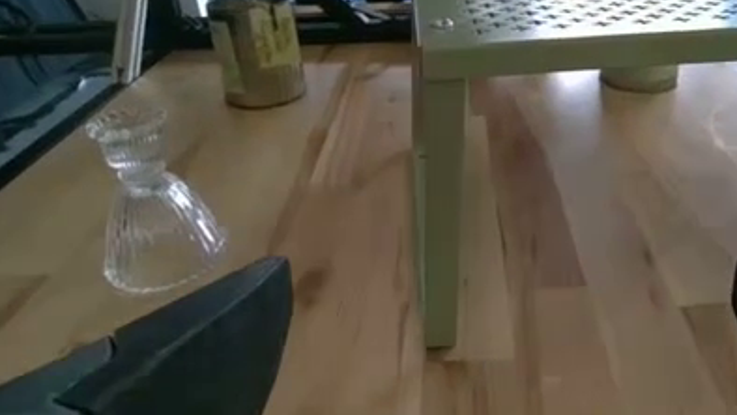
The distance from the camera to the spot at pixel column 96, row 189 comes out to 47.6 centimeters.
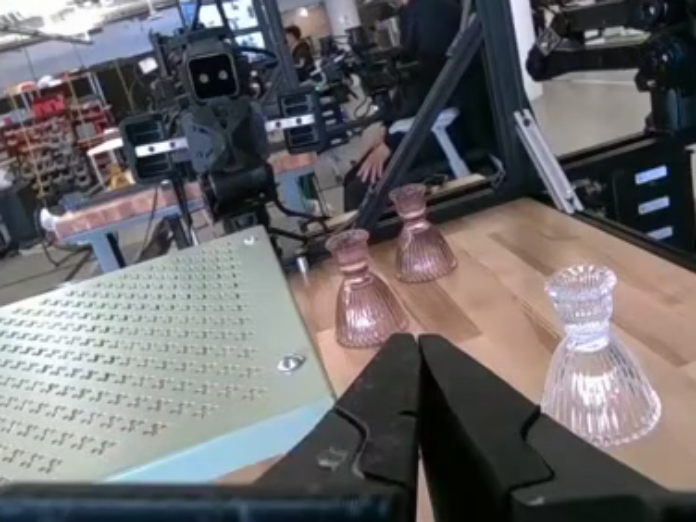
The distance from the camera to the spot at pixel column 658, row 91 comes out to 82.2 centimeters.
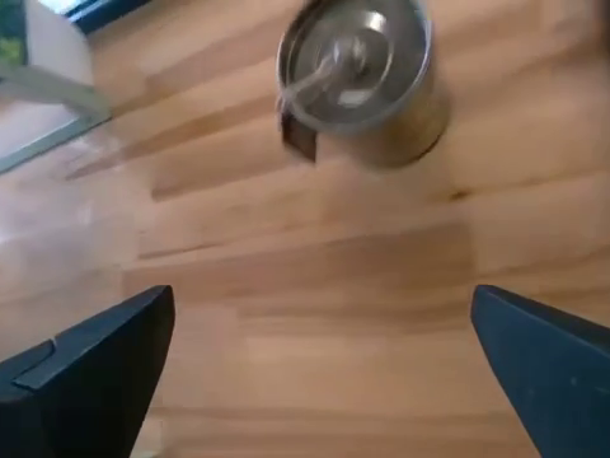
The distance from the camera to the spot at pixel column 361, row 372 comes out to 27.5 centimeters.
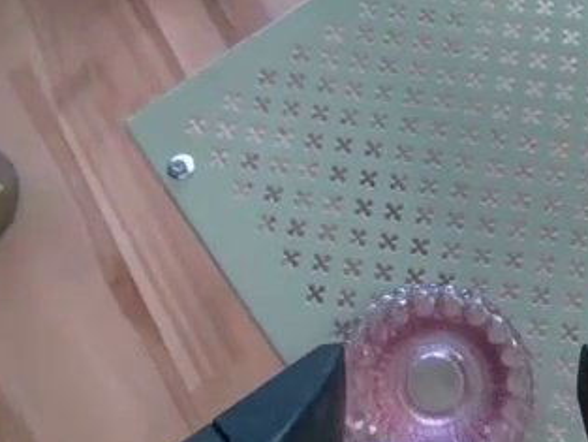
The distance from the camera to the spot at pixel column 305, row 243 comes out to 22.2 centimeters.
